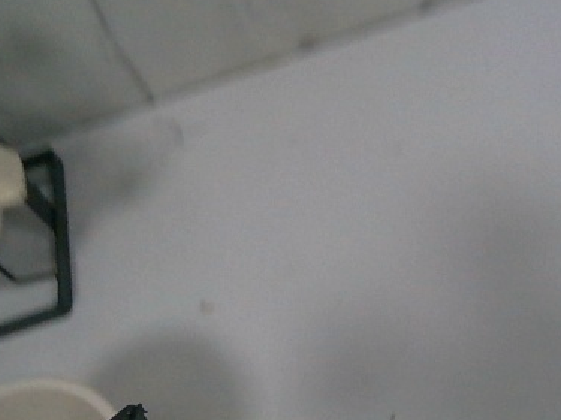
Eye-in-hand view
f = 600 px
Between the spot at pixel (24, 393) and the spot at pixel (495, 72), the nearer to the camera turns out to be the spot at pixel (24, 393).
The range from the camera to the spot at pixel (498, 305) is 0.296m.
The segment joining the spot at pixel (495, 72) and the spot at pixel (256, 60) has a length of 0.160m.
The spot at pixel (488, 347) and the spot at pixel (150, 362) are 0.178m apart.
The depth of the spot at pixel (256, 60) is 0.420m.
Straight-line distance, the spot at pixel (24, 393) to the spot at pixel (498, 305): 0.222m.
